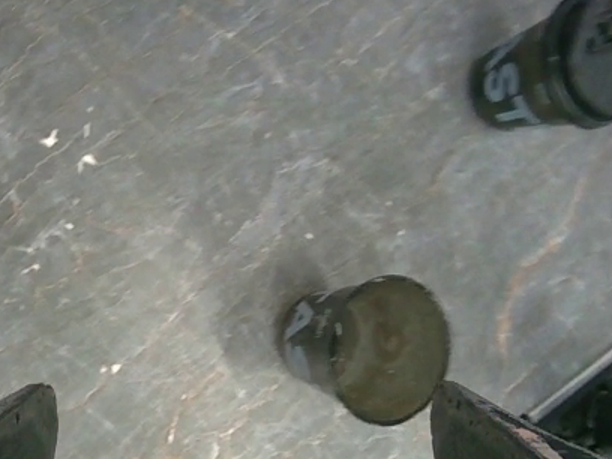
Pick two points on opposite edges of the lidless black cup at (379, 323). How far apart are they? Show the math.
Actual size ~ 8.1 cm
Edges: (333, 394), (409, 279)
Apparent size = sqrt((409 - 333)**2 + (394 - 279)**2) = 138 px
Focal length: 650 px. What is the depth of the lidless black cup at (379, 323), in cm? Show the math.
Depth = focal length * actual size / apparent size = 650 * 8.1 / 138 = 38.2 cm
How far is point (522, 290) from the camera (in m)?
0.547
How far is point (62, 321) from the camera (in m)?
0.393
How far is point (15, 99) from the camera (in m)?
0.375
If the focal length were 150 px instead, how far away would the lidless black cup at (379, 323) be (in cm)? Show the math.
Depth = focal length * actual size / apparent size = 150 * 8.1 / 138 = 8.8 cm
